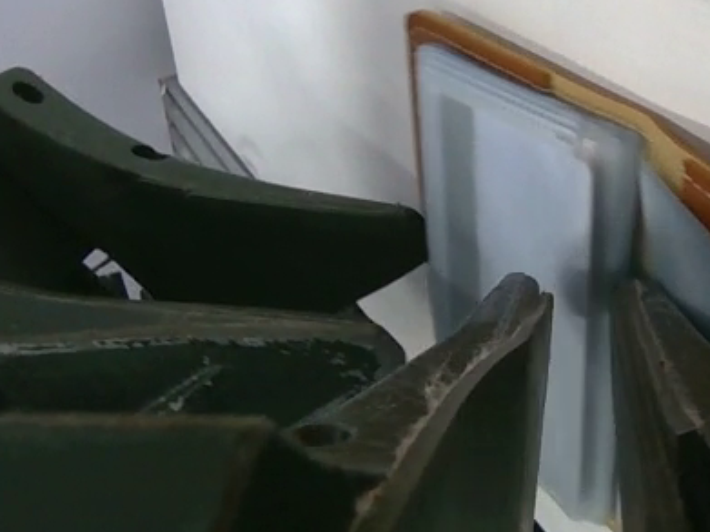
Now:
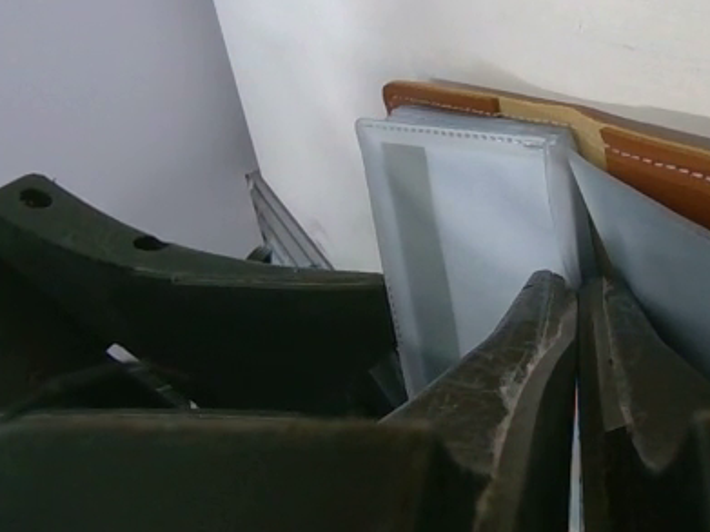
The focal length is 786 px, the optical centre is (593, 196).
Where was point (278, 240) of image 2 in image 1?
[192, 152]
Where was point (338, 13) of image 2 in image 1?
out of view
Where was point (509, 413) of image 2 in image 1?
on the gripper
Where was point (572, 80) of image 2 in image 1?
[626, 35]
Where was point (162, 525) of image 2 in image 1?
on the gripper
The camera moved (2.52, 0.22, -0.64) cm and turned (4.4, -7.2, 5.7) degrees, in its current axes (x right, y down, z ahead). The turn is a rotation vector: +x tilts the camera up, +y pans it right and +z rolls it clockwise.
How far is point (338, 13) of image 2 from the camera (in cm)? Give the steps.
Same point in image 1: out of view, so can't triangulate
Depth by eye ≈ 27.4 cm
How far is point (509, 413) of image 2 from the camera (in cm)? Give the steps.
Same point in image 1: it moves with the camera, so can't triangulate
Depth by eye ≈ 8.1 cm
